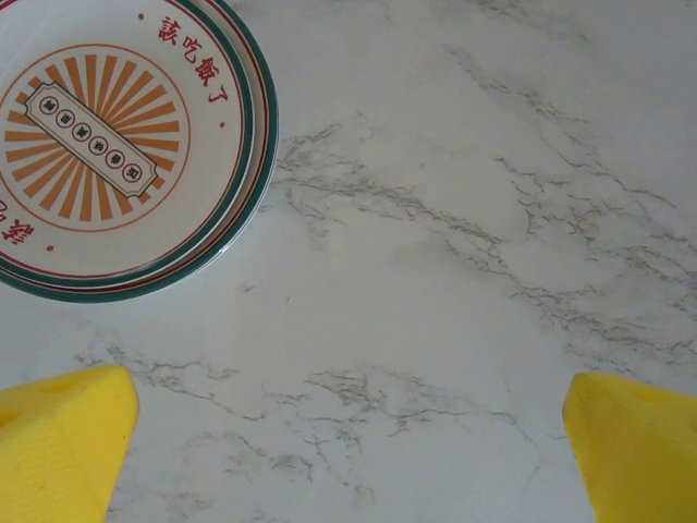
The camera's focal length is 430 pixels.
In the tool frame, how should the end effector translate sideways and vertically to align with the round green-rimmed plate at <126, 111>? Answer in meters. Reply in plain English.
The in-plane displacement from the gripper axis to the round green-rimmed plate at <126, 111> amounts to 0.134 meters left and 0.026 meters up.
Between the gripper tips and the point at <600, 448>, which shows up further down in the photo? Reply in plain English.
In the photo, the point at <600, 448> appears further down.
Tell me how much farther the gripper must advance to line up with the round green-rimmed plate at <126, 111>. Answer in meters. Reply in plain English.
Projected onto the approach axis, the distance from the fingertips to the round green-rimmed plate at <126, 111> comes to 0.188 meters.
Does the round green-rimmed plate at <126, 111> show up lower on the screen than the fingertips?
No.
